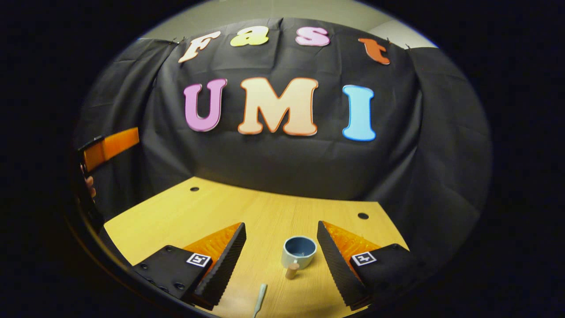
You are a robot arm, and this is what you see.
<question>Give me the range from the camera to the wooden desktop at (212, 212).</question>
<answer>50.2 centimeters.</answer>
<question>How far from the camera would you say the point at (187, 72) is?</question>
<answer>46.9 centimeters.</answer>
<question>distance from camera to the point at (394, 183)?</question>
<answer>61.2 centimeters.</answer>
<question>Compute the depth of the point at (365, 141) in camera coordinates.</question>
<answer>58.8 centimeters.</answer>
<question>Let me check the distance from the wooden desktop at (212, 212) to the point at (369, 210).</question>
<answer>72.3 centimeters.</answer>
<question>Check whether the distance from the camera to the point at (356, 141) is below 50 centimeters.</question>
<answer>No.</answer>
